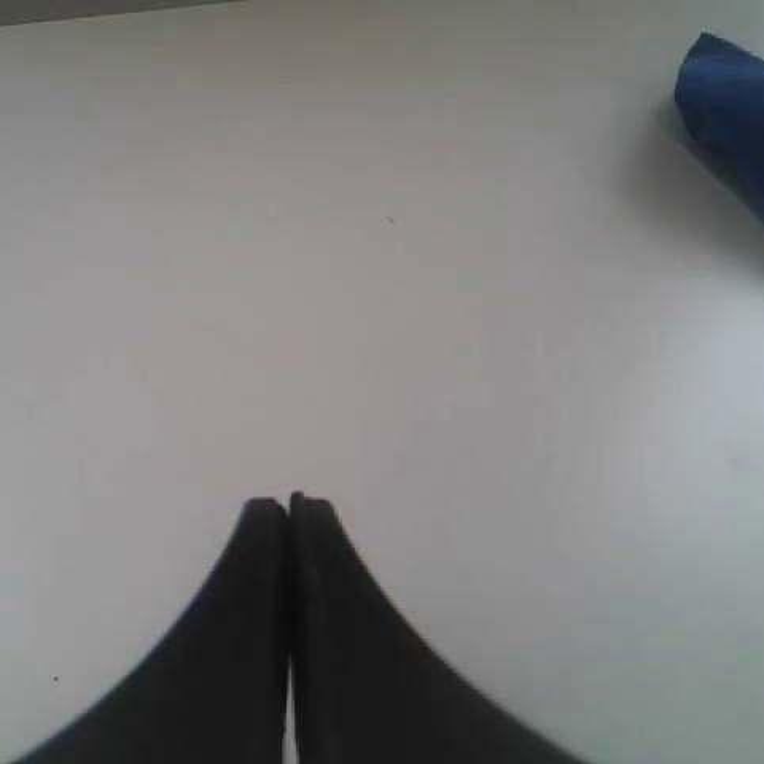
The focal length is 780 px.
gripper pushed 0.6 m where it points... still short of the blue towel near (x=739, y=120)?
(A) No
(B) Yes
A
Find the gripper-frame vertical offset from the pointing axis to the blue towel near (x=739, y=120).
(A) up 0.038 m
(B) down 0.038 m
A
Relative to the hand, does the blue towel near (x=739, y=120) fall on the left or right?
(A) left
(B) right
B
